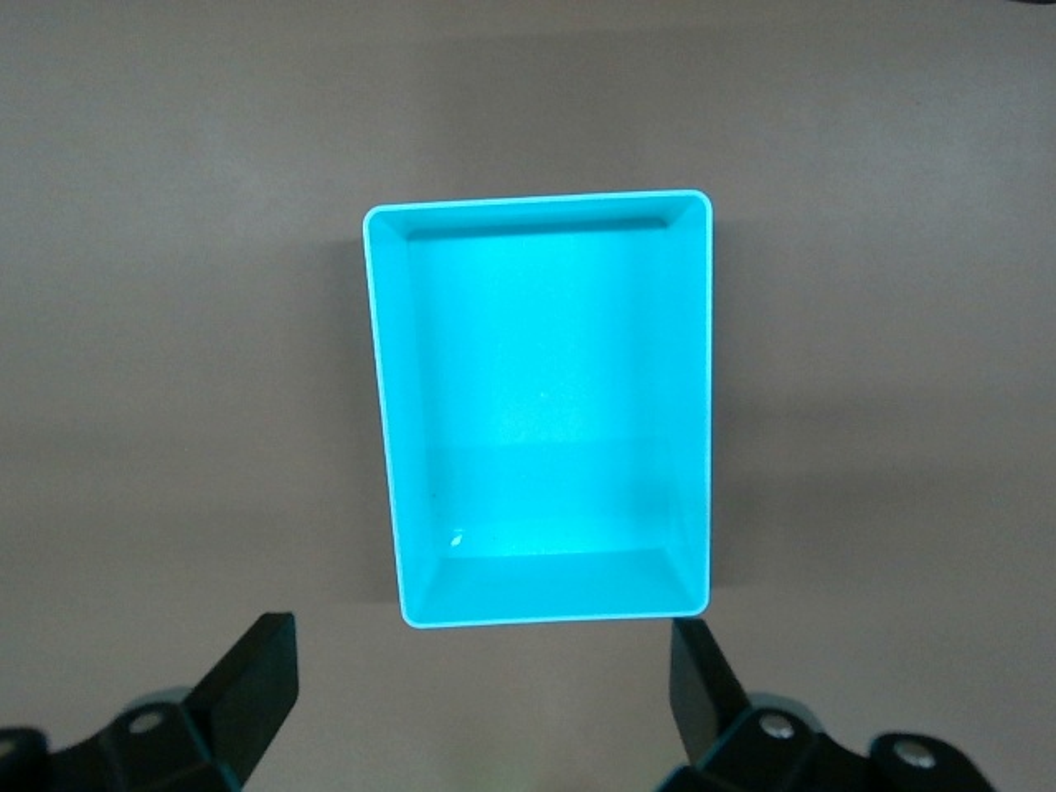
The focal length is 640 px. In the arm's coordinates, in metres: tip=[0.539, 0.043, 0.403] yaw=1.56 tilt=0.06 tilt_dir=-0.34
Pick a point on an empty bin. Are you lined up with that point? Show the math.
Empty bin: at (545, 414)
Spot straight below the gripper: (524, 386)
Offset right in the picture ≈ 0.018 m
Offset up in the picture ≈ -0.026 m
Picture right, in the arm's axes = (cos(yaw), sin(yaw)) = (cos(1.56), sin(1.56)) = (0.011, 1.000)
Picture up, in the arm's axes = (-sin(yaw), cos(yaw)) = (-1.000, 0.011)
Move = offset right × picture right + offset up × picture up = 0.018 × (0.011, 1.000) + (-0.026) × (-1.000, 0.011) = (0.026, 0.018) m
Goal = tip + move = (0.539, 0.043) + (0.026, 0.018) = (0.565, 0.061) m
Length of the move = √(0.026² + 0.018²) = 0.032 m
Lined up (within 0.02 m)? 0.032 ≥ 0.02, so no
